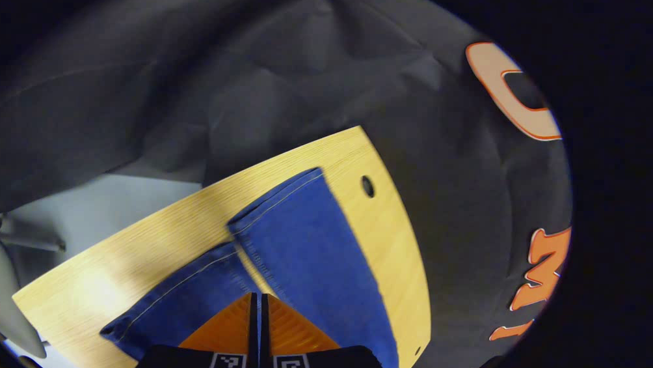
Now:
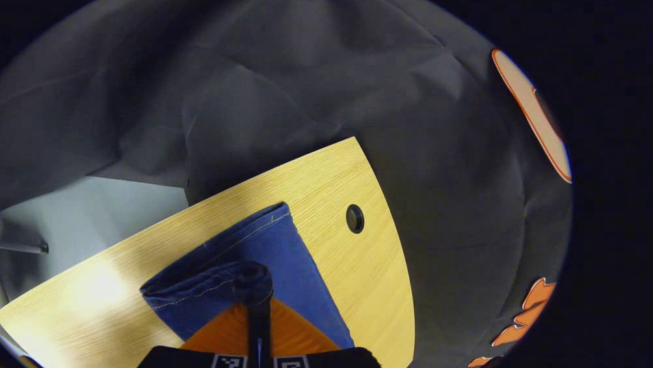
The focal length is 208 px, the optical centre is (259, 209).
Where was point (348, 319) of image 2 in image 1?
[377, 273]
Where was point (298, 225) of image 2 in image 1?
[331, 185]
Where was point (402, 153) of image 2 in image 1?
[397, 135]
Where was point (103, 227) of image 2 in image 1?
[122, 223]
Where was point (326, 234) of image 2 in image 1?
[351, 195]
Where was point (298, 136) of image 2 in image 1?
[312, 128]
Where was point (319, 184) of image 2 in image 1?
[340, 158]
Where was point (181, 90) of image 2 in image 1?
[207, 90]
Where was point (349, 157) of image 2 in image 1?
[358, 140]
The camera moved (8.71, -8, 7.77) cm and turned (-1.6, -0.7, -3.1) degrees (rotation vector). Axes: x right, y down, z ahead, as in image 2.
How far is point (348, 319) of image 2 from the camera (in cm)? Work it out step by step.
Same point in image 1: (377, 273)
Lens distortion: too large to triangulate
Estimated depth ≈ 32.2 cm
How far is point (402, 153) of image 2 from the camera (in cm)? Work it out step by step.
Same point in image 1: (397, 135)
Lens distortion: too large to triangulate
Estimated depth ≈ 33.1 cm
